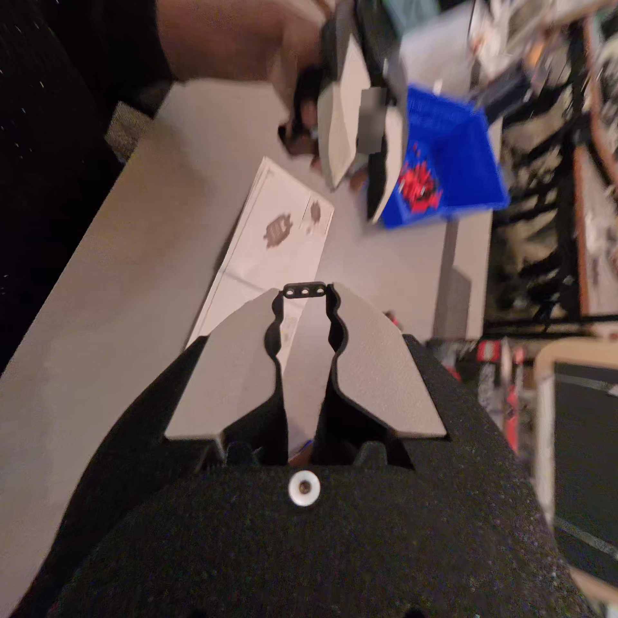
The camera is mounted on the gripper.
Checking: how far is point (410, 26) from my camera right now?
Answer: 19.3cm
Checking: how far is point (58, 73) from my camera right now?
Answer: 21.2cm
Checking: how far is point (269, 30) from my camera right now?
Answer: 20.7cm
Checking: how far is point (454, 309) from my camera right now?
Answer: 59.5cm
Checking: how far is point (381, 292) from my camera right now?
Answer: 47.2cm
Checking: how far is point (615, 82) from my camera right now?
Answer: 175.7cm
